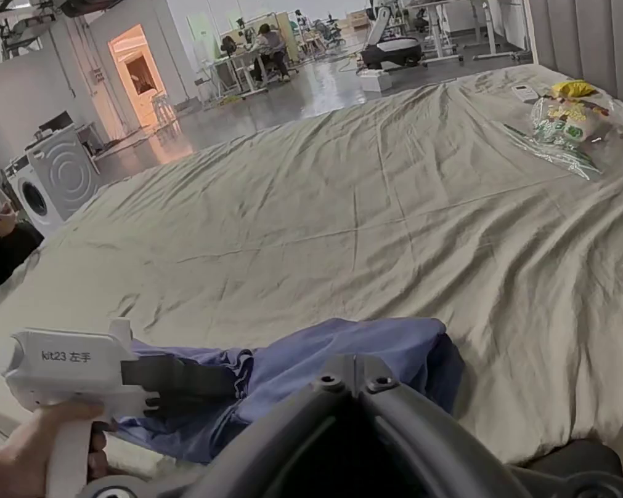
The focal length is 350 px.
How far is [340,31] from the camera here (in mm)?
6098

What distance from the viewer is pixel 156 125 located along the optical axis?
6.581m

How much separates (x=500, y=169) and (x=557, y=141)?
0.427ft

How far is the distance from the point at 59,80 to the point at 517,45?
27.822 ft

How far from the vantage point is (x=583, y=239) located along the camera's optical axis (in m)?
0.342

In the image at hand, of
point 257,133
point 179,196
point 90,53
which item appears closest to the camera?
point 179,196

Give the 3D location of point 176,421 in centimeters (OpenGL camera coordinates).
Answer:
(-14.3, -18.0, -32.4)

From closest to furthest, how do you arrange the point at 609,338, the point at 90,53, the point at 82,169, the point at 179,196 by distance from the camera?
the point at 609,338, the point at 179,196, the point at 82,169, the point at 90,53

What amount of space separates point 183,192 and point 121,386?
759 millimetres

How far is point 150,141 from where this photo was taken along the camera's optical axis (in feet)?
17.698

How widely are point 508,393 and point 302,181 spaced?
1.912 feet

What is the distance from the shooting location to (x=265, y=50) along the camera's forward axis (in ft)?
17.774

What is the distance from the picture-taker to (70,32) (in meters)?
5.601

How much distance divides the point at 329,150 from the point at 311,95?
11.429 feet

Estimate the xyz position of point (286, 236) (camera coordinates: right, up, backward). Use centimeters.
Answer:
(-4.3, 2.1, -58.7)

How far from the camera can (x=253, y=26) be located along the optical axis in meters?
5.684

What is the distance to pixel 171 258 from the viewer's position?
660mm

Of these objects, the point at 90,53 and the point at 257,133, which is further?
the point at 90,53

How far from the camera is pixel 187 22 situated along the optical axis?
237.61 inches

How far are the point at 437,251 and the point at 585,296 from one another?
0.195m

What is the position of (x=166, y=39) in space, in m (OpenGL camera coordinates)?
(-3.161, 4.195, -6.014)

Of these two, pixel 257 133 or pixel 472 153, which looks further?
pixel 257 133
